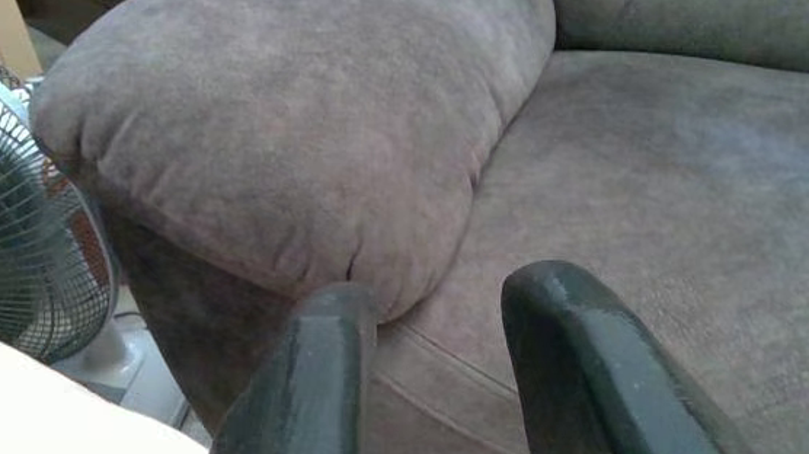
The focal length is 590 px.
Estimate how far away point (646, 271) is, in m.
0.374
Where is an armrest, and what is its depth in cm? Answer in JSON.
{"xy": [300, 127], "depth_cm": 30.7}
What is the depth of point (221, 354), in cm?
47.7
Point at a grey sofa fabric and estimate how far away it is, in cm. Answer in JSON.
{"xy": [745, 18], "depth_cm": 59.4}
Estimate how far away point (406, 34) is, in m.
0.386
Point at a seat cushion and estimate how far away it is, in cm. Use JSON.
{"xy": [649, 169], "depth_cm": 43.7}
